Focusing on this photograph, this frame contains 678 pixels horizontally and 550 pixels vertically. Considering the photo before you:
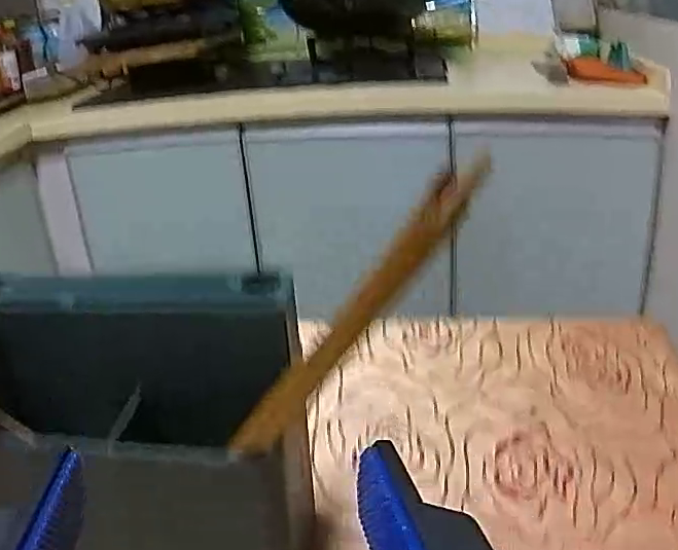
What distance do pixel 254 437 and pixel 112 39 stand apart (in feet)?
3.845

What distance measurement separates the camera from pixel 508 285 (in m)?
1.159

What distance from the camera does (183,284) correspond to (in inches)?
11.47

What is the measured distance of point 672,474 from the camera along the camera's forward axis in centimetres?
36.8

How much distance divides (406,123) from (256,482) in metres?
0.881

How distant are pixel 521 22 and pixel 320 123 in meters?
0.730

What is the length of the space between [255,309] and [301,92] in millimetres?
884

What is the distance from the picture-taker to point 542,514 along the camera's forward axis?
354mm

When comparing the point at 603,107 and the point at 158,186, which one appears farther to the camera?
the point at 158,186

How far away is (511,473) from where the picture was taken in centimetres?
38.9

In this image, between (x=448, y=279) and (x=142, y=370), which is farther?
(x=448, y=279)

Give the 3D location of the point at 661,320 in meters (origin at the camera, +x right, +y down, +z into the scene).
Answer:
(0.586, 0.073, 1.037)

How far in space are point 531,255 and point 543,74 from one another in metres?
0.353

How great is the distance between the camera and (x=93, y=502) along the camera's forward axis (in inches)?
10.93

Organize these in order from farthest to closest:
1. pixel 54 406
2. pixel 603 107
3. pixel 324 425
pixel 603 107, pixel 324 425, pixel 54 406

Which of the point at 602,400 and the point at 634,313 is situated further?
the point at 634,313

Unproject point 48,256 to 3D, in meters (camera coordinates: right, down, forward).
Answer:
(-0.605, -0.043, 1.233)

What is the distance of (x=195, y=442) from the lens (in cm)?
30.6

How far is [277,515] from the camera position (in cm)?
27.2

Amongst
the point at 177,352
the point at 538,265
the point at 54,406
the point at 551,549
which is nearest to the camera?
the point at 177,352

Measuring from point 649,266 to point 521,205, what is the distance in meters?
0.288

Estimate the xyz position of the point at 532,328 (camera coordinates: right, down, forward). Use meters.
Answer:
(0.172, 0.045, 0.542)

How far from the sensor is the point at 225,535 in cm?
27.6
